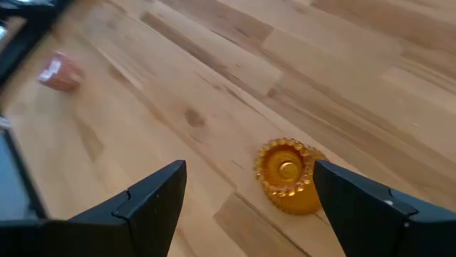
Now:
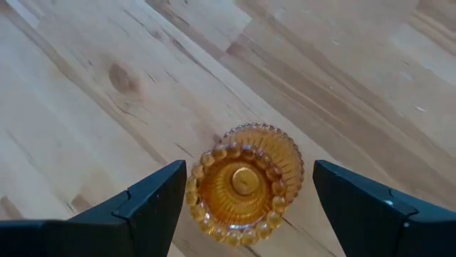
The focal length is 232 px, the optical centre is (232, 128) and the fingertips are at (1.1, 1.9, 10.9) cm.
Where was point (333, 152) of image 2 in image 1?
[351, 161]
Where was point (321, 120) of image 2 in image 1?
[342, 139]
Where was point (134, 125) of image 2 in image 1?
[202, 149]
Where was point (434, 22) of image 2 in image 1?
[417, 64]
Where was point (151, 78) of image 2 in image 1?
[215, 116]
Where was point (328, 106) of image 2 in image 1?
[346, 129]
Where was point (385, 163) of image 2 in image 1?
[394, 167]
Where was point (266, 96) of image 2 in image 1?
[300, 125]
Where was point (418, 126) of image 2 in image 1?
[416, 137]
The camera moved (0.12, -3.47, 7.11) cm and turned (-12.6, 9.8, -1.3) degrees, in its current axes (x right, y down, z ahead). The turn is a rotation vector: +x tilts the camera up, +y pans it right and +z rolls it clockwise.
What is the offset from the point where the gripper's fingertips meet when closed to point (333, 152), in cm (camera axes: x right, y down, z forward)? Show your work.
Same point in image 1: (351, 161)
Lens distortion: small
With the camera's turn undone = (351, 161) rotated by (12.6, -9.8, 1.3) degrees = (304, 111)
Disparity in y = 111 - 152 = -41 px
Pixels from centre = 111 - 128 = -17 px
Depth = (focal length · move down - pixels from centre · move ahead) / disparity = (232 · (-3.47) - (-17) · 7.11) / (-41) = (-805.04 - (-120.87)) / (-41) = -684.17 / (-41) = 16.7 cm
Right of the camera = (x - centre x) · depth / focal length = (333 - 232) · 16.7 / 232 = 7.3 cm
Down from the camera = (y - centre y) · depth / focal length = (152 - 128) · 16.7 / 232 = 1.7 cm
From the fingertips = (right, down, depth) - fingertips = (7.3, 1.7, 16.7) - (1.1, 1.9, 10.9) = (6.2, -0.2, 5.8) cm
Is that point where the fingertips would close? no
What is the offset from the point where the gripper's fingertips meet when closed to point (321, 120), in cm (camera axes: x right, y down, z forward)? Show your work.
Same point in image 1: (342, 139)
Lens distortion: small
With the camera's turn undone = (342, 139) rotated by (12.6, -9.8, 1.3) degrees = (298, 90)
Disparity in y = 90 - 120 = -30 px
Pixels from centre = 90 - 128 = -38 px
Depth = (focal length · move down - pixels from centre · move ahead) / disparity = (232 · (-3.47) - (-38) · 7.11) / (-30) = (-805.04 - (-270.18)) / (-30) = -534.86 / (-30) = 17.8 cm
Right of the camera = (x - centre x) · depth / focal length = (321 - 232) · 17.8 / 232 = 6.8 cm
Down from the camera = (y - centre y) · depth / focal length = (120 - 128) · 17.8 / 232 = -0.6 cm
From the fingertips = (right, down, depth) - fingertips = (6.8, -0.6, 17.8) - (1.1, 1.9, 10.9) = (5.7, -2.5, 6.9) cm
Is that point where the fingertips would close? no
